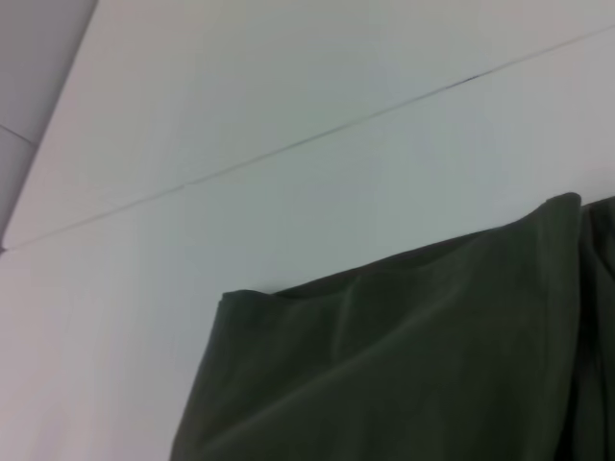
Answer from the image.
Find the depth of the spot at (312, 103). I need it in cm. 47.0 cm.
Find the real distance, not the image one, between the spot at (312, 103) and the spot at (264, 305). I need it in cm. 17.9 cm.
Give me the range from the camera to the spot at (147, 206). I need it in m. 0.589 m.
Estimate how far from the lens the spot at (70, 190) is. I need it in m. 0.748 m.
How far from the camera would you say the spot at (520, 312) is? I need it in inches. 10.0 in.
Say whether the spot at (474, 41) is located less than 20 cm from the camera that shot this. No.
